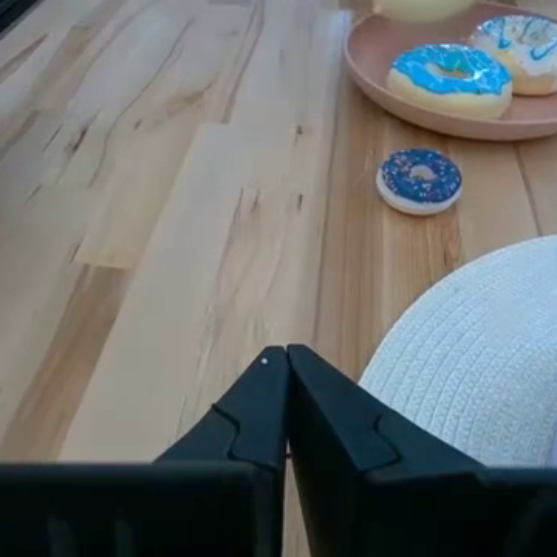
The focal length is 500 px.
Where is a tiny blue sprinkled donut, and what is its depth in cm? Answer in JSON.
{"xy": [420, 183], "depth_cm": 28.9}
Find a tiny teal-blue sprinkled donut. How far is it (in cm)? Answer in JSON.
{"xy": [454, 59], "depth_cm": 33.8}
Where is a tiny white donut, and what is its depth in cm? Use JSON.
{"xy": [537, 47], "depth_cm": 35.1}
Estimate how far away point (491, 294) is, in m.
0.250
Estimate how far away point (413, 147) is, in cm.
33.6
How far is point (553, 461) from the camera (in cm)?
17.8
